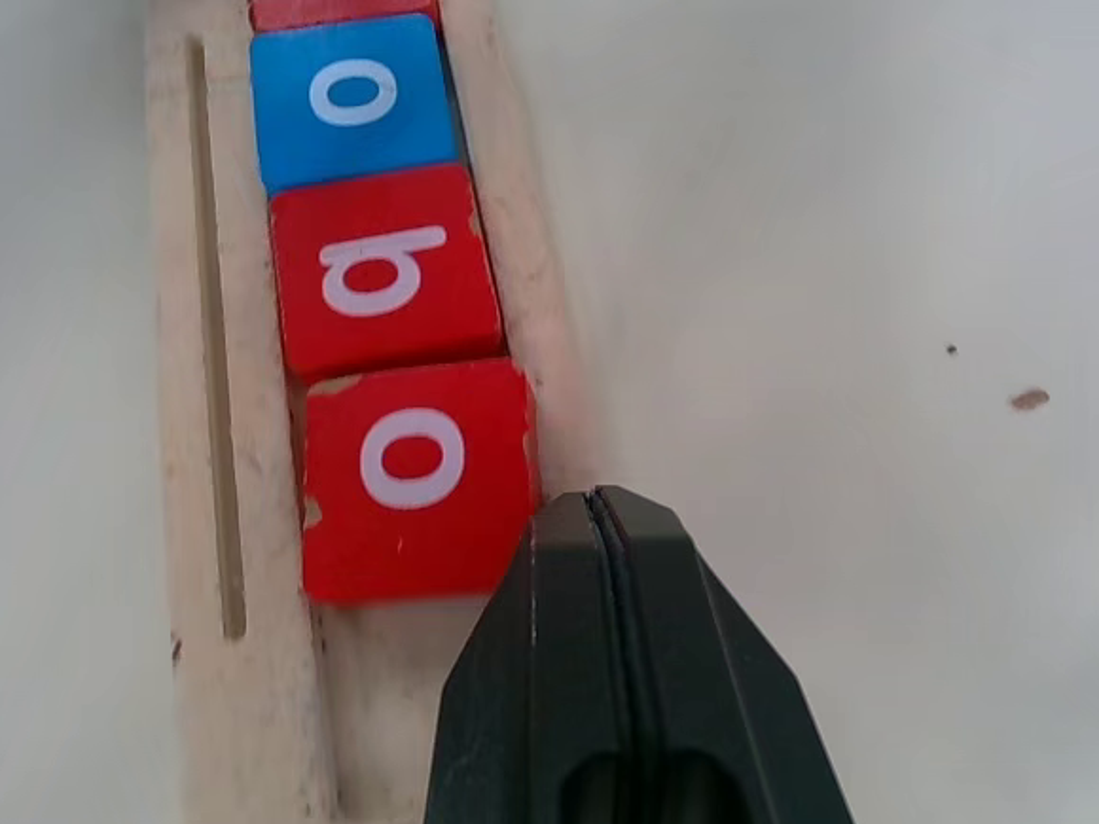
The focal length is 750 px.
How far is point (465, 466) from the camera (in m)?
0.099
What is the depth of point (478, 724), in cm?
6.1
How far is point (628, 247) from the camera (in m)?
0.130
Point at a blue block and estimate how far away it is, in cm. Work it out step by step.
Pixel: (351, 103)
Edge pixels: (254, 116), (444, 81)
Apparent span = sqrt((444 - 254)**2 + (116 - 81)**2) = 193 px
Actual span ~ 3.1 cm
Distance = focal length * actual span / apparent span = 750 * 3.1 / 193 = 12.0 cm
